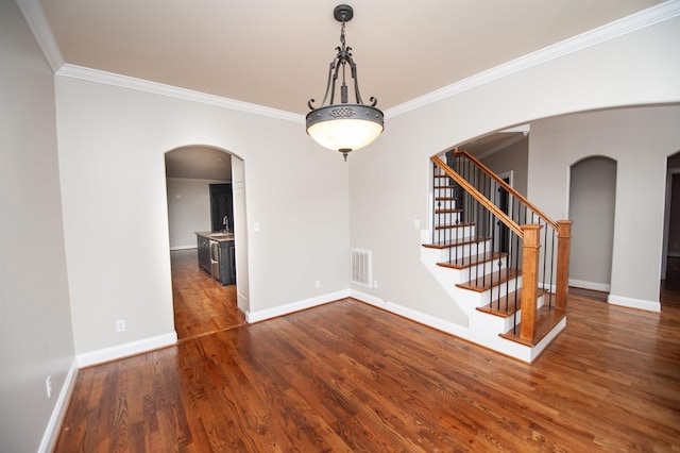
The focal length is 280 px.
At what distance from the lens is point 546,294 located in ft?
12.5

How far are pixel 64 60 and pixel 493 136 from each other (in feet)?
18.8

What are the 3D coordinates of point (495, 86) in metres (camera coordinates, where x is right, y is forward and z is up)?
(1.49, 2.69, 1.34)

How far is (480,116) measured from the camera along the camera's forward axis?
282 centimetres

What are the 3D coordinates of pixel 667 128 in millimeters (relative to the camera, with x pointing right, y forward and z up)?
(4298, 3691, 1289)

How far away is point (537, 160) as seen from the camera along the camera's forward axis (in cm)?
488

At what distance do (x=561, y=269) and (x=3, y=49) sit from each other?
5.26m

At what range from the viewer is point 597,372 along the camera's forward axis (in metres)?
2.42

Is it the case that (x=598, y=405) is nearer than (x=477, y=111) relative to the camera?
Yes

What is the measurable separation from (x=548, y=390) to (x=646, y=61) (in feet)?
8.09

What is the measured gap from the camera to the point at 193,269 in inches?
278

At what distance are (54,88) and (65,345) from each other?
2201 millimetres

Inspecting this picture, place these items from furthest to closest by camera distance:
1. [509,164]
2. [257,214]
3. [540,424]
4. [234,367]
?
1. [509,164]
2. [257,214]
3. [234,367]
4. [540,424]

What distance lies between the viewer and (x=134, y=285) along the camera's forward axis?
2881mm

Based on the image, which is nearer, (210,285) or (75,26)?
(75,26)

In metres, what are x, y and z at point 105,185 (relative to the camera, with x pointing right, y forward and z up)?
(-2.25, 2.71, 0.39)

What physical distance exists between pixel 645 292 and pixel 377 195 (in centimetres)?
389

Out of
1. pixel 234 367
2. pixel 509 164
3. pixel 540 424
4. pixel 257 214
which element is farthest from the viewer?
pixel 509 164

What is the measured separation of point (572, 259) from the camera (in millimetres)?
5012

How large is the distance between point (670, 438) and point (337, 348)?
2392 mm

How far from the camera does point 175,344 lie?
309 centimetres

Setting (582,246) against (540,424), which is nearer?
(540,424)

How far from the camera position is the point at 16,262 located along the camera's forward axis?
5.11ft
